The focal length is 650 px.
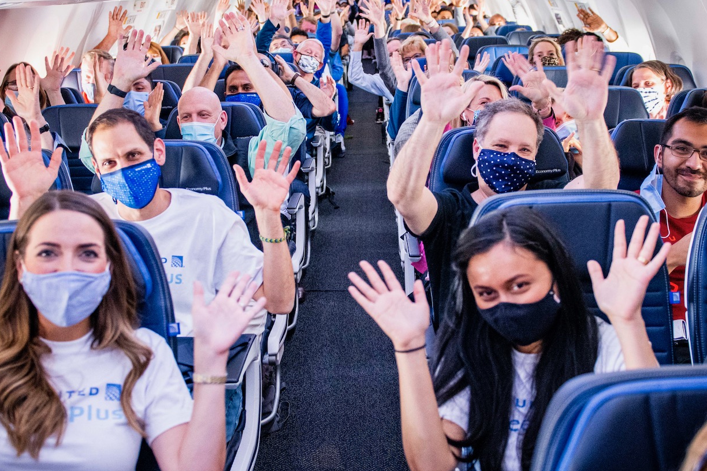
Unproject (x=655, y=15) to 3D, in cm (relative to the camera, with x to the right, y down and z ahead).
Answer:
(401, -292, 884)

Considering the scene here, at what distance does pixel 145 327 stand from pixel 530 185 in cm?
213

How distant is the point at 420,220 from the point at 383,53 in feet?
18.6

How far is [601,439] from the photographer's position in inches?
46.3

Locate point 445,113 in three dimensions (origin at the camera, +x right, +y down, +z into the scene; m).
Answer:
(0.34, -0.46, 2.47)

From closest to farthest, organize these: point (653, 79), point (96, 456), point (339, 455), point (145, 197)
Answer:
point (96, 456), point (145, 197), point (339, 455), point (653, 79)

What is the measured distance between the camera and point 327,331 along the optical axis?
4398 mm

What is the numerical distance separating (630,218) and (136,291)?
62.3 inches

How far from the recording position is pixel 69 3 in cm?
698

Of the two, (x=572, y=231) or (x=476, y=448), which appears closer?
(x=476, y=448)

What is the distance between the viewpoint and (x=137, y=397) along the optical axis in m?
1.59

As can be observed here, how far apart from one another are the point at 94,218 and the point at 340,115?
242 inches

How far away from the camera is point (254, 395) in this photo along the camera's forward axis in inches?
98.7

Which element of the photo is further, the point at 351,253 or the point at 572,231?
the point at 351,253

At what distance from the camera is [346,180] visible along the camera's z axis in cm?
785

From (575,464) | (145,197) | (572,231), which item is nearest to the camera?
(575,464)

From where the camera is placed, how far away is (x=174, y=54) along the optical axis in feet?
31.5

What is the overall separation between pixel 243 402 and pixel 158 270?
2.89 feet

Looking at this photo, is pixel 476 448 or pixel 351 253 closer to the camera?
pixel 476 448

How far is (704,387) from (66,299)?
143 centimetres

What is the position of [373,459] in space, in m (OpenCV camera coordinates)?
(0.09, 1.09, 3.13)

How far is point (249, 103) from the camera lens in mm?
5190

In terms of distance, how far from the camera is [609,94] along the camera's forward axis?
5229 millimetres
